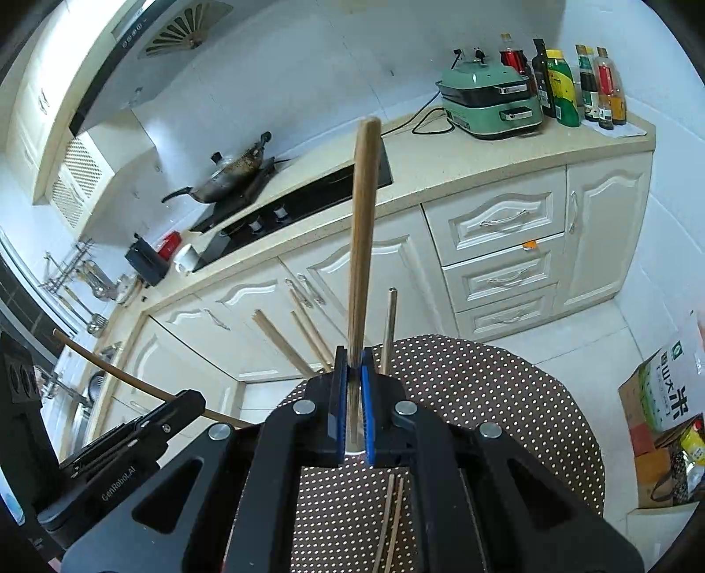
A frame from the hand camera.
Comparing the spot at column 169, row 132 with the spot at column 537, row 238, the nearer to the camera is the spot at column 537, row 238.
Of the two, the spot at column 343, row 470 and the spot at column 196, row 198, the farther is the spot at column 196, row 198.
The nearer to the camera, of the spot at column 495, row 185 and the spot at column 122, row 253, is the spot at column 495, row 185.
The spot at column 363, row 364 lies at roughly 0.11 metres from the camera.
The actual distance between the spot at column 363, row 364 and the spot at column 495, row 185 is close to 0.60 metres.
